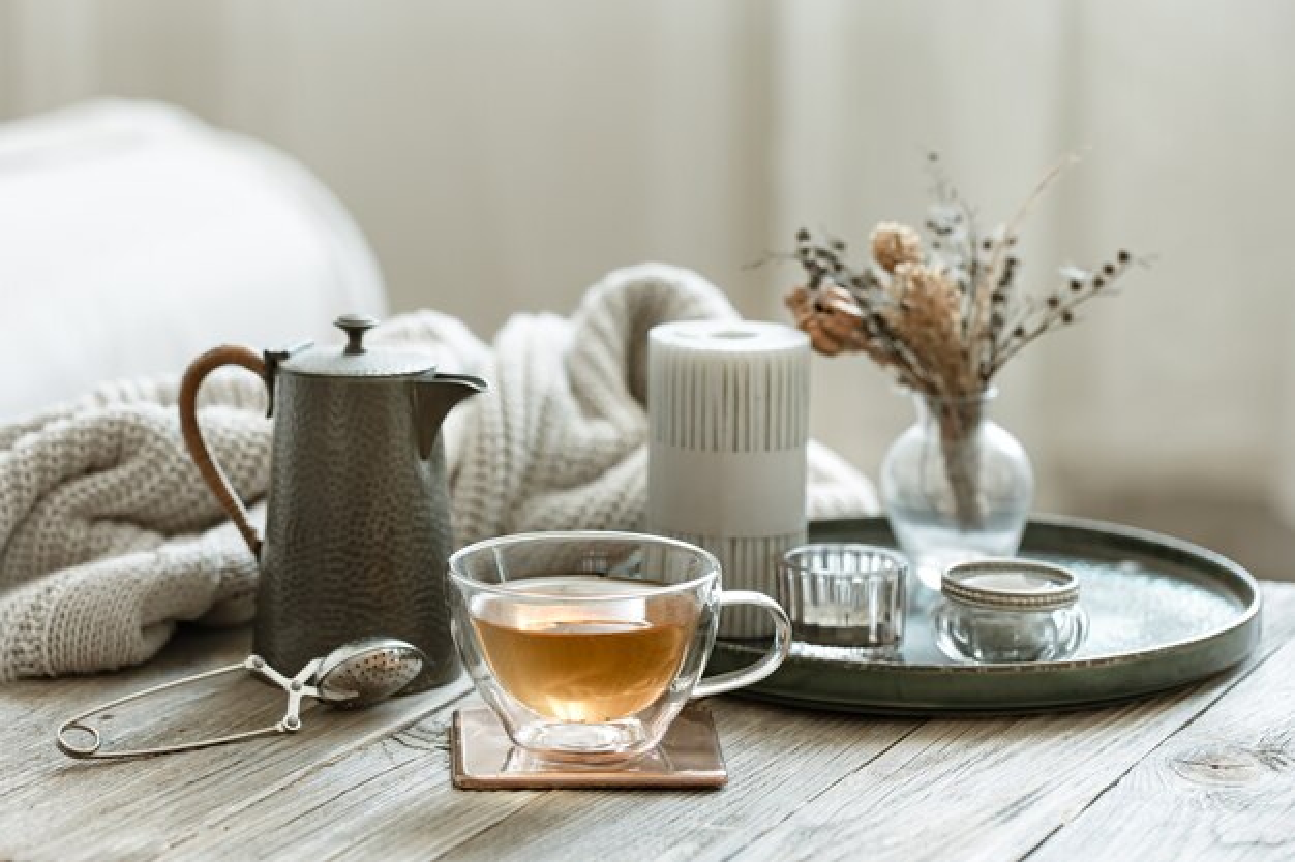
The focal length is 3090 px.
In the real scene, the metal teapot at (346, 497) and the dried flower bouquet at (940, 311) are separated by 0.3 m, point to point.
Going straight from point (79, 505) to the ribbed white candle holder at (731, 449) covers 0.3 m.
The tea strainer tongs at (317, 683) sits 1.4 m from the camera.
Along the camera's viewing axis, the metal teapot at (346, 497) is 1.4 m out.
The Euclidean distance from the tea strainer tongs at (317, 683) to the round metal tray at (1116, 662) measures 0.4 m.
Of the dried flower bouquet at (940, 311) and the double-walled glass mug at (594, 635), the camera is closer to the double-walled glass mug.
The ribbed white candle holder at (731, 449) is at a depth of 1.5 m.
